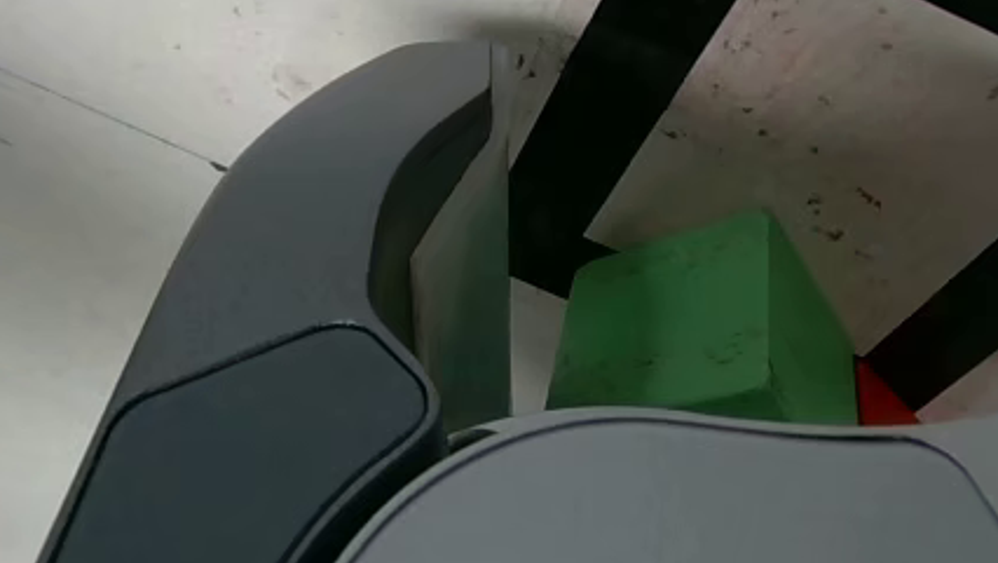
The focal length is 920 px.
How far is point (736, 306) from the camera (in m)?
0.15
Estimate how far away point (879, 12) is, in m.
0.14
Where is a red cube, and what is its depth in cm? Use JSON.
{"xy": [882, 395], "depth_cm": 18.2}
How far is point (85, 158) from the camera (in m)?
0.20
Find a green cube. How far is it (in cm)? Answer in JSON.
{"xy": [703, 317], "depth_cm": 15.1}
